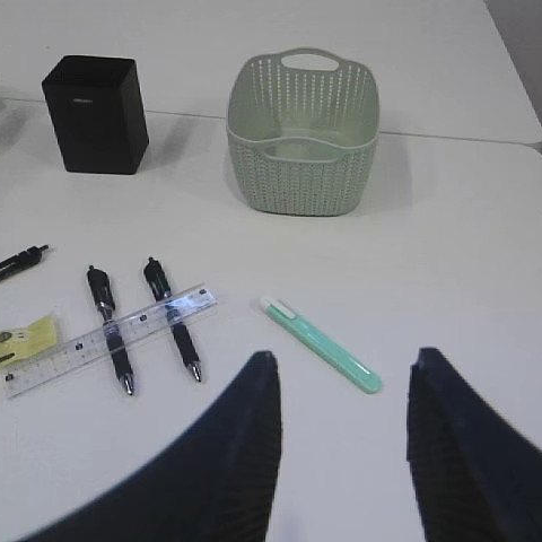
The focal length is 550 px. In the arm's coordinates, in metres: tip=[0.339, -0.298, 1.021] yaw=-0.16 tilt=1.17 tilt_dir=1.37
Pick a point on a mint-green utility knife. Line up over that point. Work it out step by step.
Mint-green utility knife: at (321, 344)
Going straight down, the gripper lands: below the image
Error right in the image ~ 0.011 m
Error up in the image ~ 0.182 m
Image right, in the arm's axes = (cos(yaw), sin(yaw)) = (cos(-0.16), sin(-0.16)) = (0.987, -0.159)
Image up, in the arm's axes = (-sin(yaw), cos(yaw)) = (0.159, 0.987)
Move = error right * image right + error up * image up = 0.011 * (0.987, -0.159) + 0.182 * (0.159, 0.987) = (0.040, 0.178) m
New position = tip + move = (0.339, -0.298) + (0.040, 0.178) = (0.379, -0.120) m
Length of the move = sqrt(0.040**2 + 0.178**2) = 0.182 m
Already lined up (within 0.02 m)? 0.182 >= 0.02, so no
